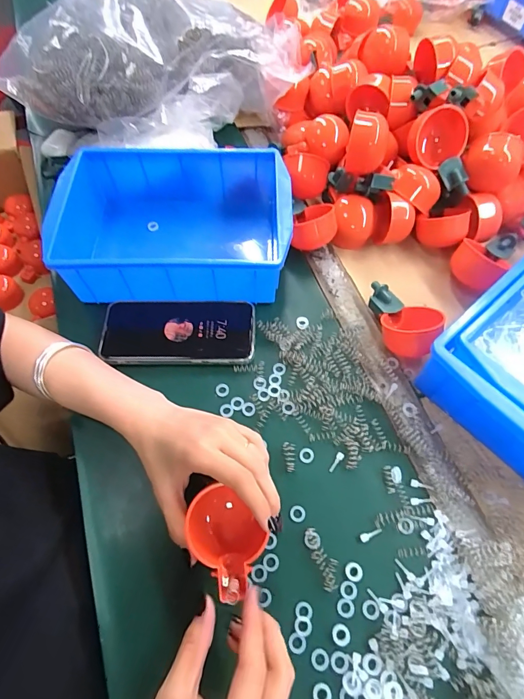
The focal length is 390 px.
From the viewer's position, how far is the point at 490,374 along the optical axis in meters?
0.330

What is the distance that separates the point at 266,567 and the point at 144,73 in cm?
56.4

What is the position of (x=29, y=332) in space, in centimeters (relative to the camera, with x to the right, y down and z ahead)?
(-22.8, -1.6, 38.2)

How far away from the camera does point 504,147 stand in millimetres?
437

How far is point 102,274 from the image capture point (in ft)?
1.312

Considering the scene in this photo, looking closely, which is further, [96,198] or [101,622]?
[96,198]

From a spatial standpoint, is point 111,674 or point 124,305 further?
point 124,305

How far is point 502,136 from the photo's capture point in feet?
1.435

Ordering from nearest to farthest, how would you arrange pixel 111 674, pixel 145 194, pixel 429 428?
pixel 111 674 → pixel 429 428 → pixel 145 194

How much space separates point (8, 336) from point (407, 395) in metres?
0.401

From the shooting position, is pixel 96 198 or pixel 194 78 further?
pixel 96 198

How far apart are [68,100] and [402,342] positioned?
0.486m

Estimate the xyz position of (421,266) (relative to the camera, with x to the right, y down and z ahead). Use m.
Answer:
(0.204, -0.106, 0.493)

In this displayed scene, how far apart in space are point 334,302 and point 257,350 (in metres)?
0.110

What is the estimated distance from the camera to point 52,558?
322 mm

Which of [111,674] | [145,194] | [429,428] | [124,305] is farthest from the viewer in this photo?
[145,194]

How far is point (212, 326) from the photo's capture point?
1.383 feet

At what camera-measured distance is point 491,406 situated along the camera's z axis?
315mm

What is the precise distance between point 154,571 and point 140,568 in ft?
0.041

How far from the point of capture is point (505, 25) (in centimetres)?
76.1

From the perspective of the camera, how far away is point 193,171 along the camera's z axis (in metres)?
0.475

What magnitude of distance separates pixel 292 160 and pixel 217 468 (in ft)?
1.250

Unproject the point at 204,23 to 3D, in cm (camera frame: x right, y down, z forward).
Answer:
(-6.5, -36.9, 45.1)
